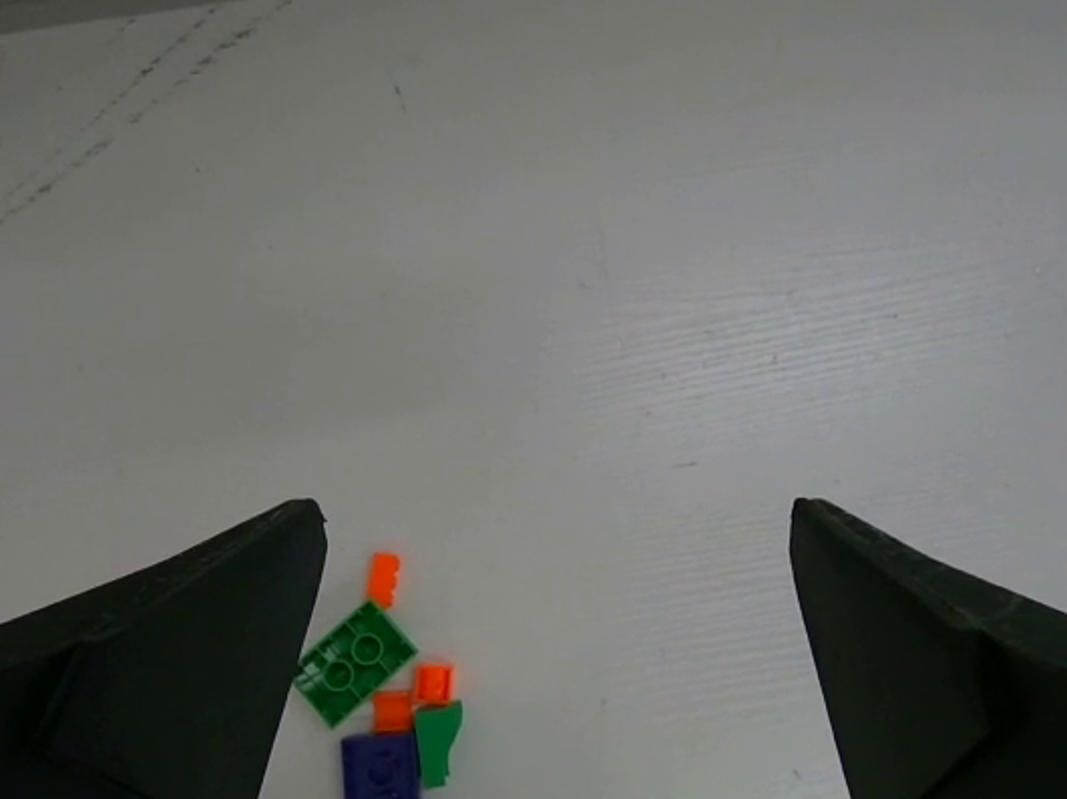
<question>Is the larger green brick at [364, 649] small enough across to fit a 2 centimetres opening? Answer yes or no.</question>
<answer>No.</answer>
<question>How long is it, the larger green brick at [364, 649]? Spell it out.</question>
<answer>Five centimetres.</answer>
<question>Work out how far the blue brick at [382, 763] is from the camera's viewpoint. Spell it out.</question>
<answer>Thirty-four centimetres.</answer>
